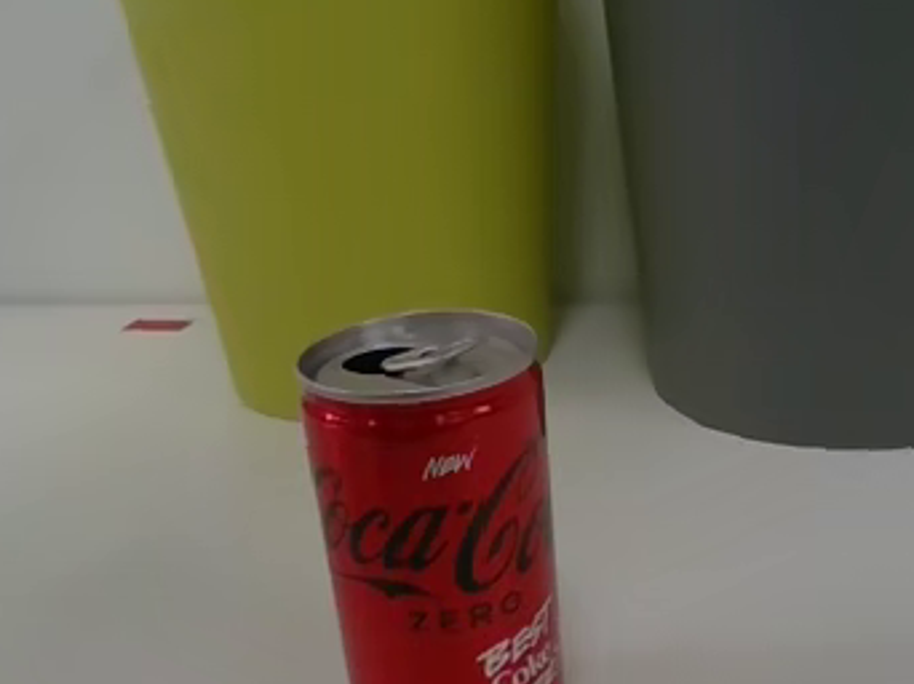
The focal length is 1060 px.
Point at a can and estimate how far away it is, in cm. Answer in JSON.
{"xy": [428, 466], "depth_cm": 20.5}
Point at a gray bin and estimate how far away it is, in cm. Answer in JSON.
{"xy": [848, 33], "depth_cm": 31.9}
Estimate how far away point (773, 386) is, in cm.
38.8
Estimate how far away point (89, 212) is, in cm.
67.8
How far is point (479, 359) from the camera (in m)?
0.22
